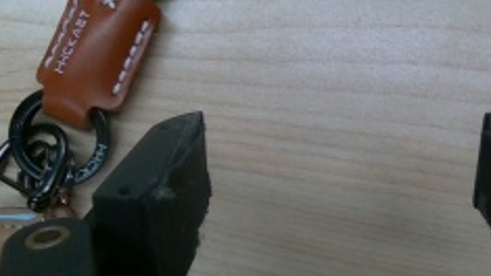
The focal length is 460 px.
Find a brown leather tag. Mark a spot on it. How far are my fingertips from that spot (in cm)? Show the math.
Where the fingertips would meet: pixel (342, 145), depth ≈ 11.2 cm
Brown leather tag: pixel (111, 17), depth ≈ 12.0 cm
Forward = object depth − fingertip depth = 12.0 − 11.2 = 0.8 cm
Right of the fingertips ≈ -6.0 cm
Down from the fingertips ≈ -3.3 cm
Straight-line distance = √(forward² + right² + down²) = √(0.8² + (-6.0)² + (-3.3)²) = 6.9 cm
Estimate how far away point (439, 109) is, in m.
0.134
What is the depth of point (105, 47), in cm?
12.0
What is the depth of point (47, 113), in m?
0.121
